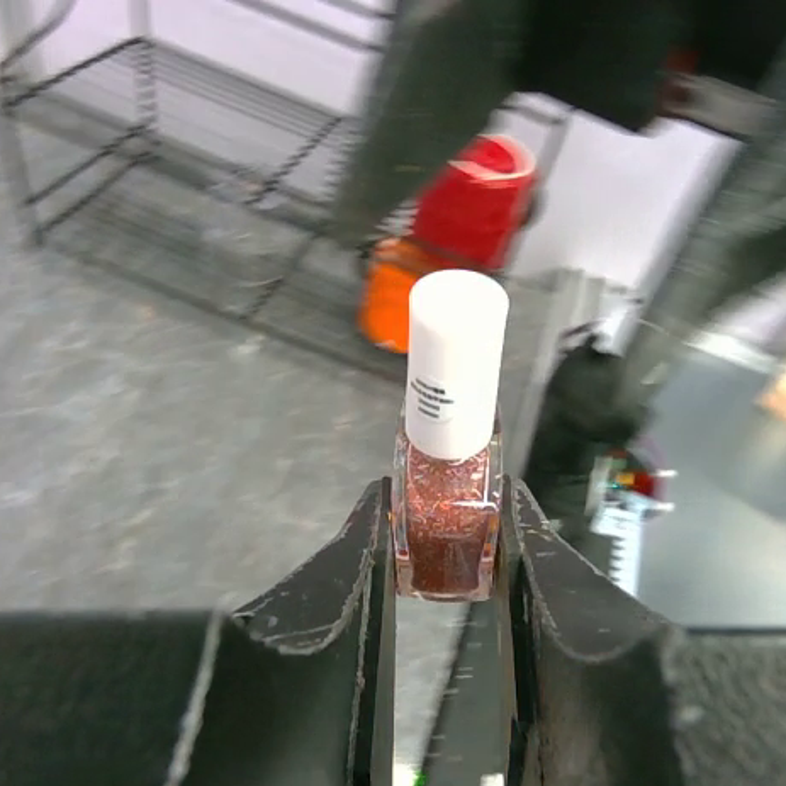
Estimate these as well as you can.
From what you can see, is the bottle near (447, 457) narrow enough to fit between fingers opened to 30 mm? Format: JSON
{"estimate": true}
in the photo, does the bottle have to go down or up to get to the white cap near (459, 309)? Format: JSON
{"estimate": "up"}
